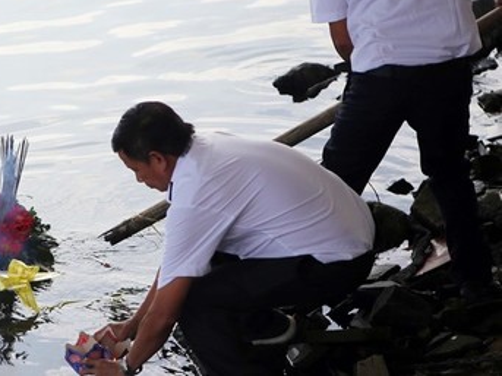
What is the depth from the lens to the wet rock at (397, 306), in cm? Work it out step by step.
Opposite edges: (371, 309), (434, 309)
True span parallel to the image plane ≈ 25.8 cm
Span in pixels = 434 - 371 = 63 px
Focal length ≈ 2840 px
Depth = focal length * true span / span in pixels = 2840 * 25.8 / 63 = 1163.0 cm
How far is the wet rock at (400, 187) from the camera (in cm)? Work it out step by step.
Opposite edges: (386, 189), (414, 189)
True span parallel to the image plane ≈ 15.6 cm
Span in pixels = 414 - 386 = 28 px
Depth = focal length * true span / span in pixels = 2840 * 15.6 / 28 = 1582.3 cm
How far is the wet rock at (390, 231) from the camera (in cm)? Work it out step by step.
Opposite edges: (377, 201), (377, 254)
True span parallel to the image plane ≈ 25.8 cm
Span in pixels = 254 - 201 = 53 px
Depth = focal length * true span / span in pixels = 2840 * 25.8 / 53 = 1382.5 cm
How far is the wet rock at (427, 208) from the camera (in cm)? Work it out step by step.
Opposite edges: (419, 184), (442, 236)
True span parallel to the image plane ≈ 27.7 cm
Span in pixels = sqrt((442 - 419)^2 + (236 - 184)^2) = 57 px
Depth = focal length * true span / span in pixels = 2840 * 27.7 / 57 = 1380.1 cm
